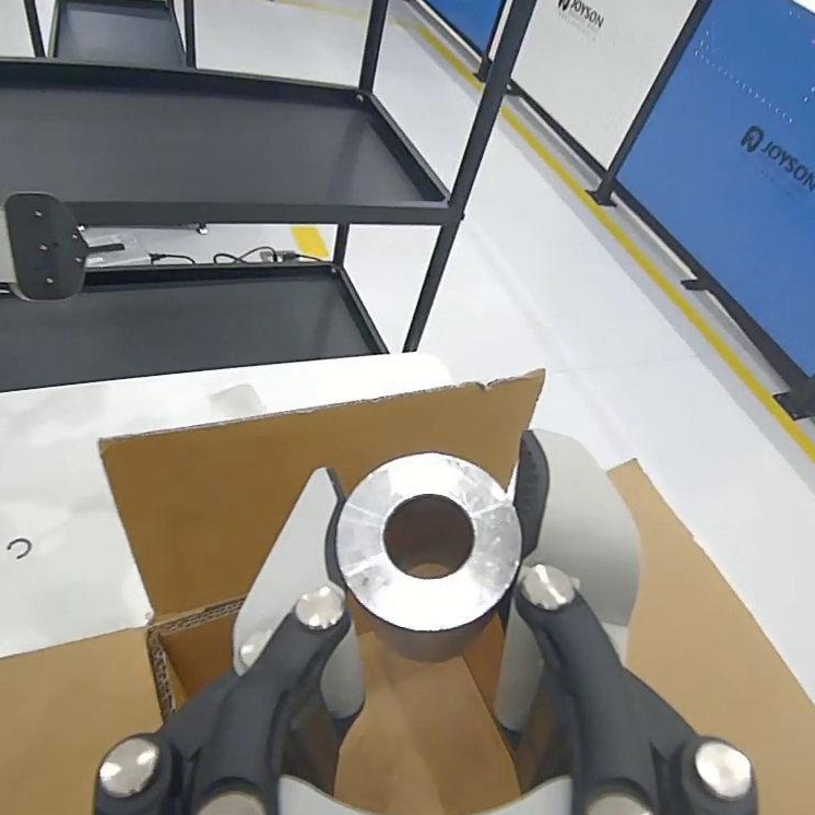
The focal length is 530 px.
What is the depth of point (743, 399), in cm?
200.5
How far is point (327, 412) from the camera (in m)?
0.259
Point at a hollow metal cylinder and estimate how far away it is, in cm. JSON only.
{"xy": [363, 546], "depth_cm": 10.5}
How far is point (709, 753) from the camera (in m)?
0.071
